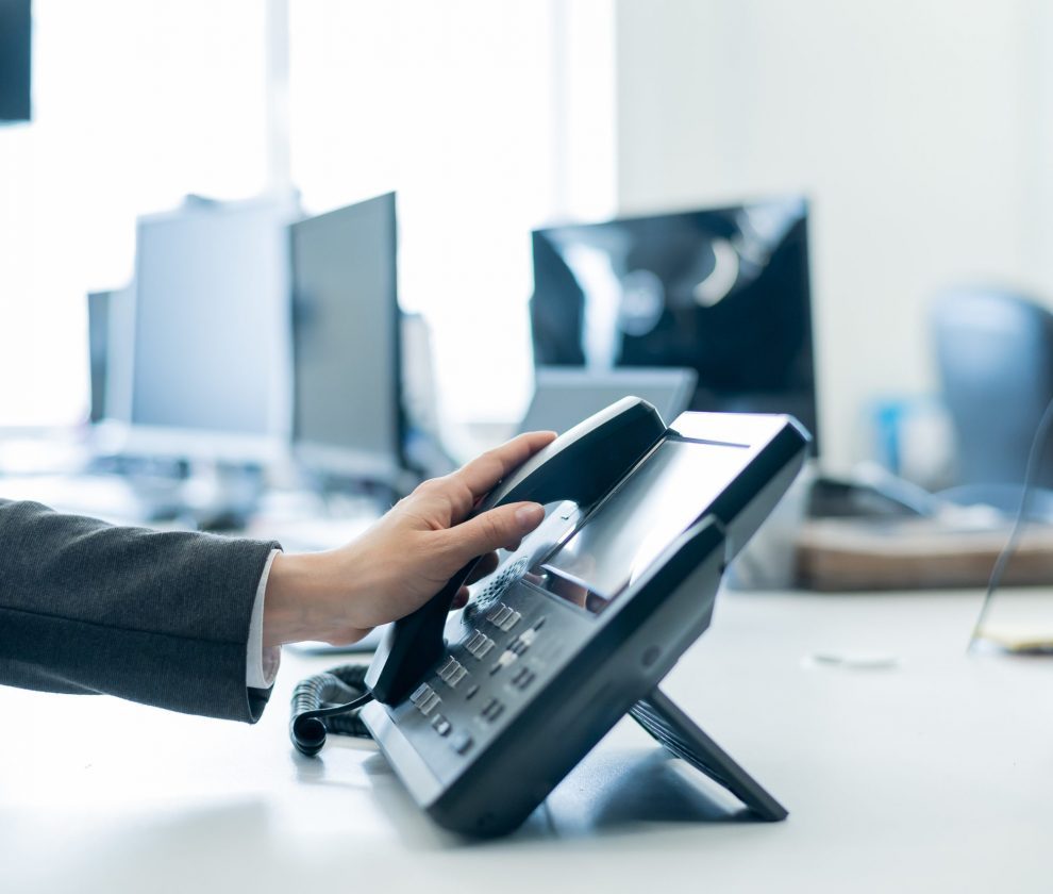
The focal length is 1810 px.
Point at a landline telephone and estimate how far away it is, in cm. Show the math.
Location: (579, 614)
Endpoints: (417, 801), (753, 418)
Span in pixels = √((753 - 417)² + (801 - 418)²) = 509 px
Actual span ≈ 23.0 cm
Distance = focal length × actual span / span in pixels = 1810 × 23.0 / 509 = 81.8 cm
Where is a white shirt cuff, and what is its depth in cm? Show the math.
Location: (254, 646)
Endpoints: (258, 688), (272, 549)
Span in pixels = √((272 - 258)² + (688 - 549)²) = 140 px
Actual span ≈ 6.8 cm
Distance = focal length × actual span / span in pixels = 1810 × 6.8 / 140 = 87.9 cm
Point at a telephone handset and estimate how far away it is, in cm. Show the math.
Location: (539, 484)
Endpoints: (369, 689), (641, 399)
Span in pixels = √((641 - 369)² + (689 - 399)²) = 398 px
Actual span ≈ 20.0 cm
Distance = focal length × actual span / span in pixels = 1810 × 20.0 / 398 = 91.0 cm
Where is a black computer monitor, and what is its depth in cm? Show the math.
Location: (348, 344)
Endpoints: (346, 208), (348, 480)
Span in pixels = √((348 - 346)² + (480 - 208)²) = 272 px
Actual span ≈ 27.0 cm
Distance = focal length × actual span / span in pixels = 1810 × 27.0 / 272 = 179.7 cm
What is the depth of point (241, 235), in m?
2.123
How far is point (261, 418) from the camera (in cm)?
208.2
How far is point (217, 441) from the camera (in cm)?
218.3
